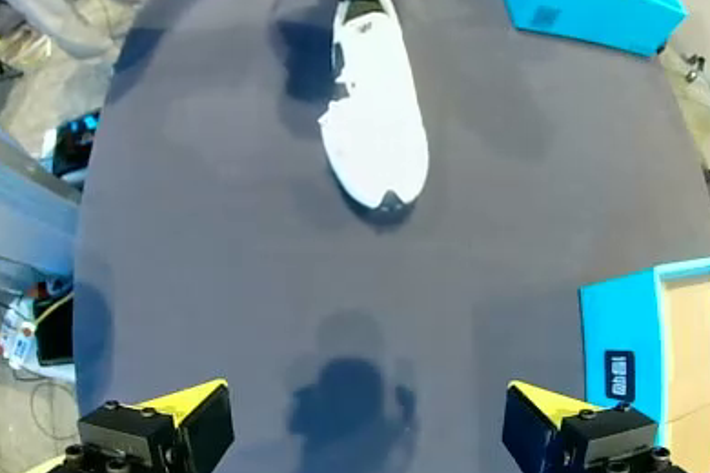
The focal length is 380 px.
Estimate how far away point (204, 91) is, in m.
0.458
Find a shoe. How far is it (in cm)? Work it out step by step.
Location: (372, 104)
Edge pixels: (328, 104), (414, 85)
Size in pixels = sqrt((414 - 328)^2 + (104 - 85)^2) = 88 px
Actual size ≈ 9.3 cm
Depth = focal length * actual size / size in pixels = 380 * 9.3 / 88 = 40.2 cm
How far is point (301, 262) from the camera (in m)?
0.415
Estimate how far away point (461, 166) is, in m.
0.448
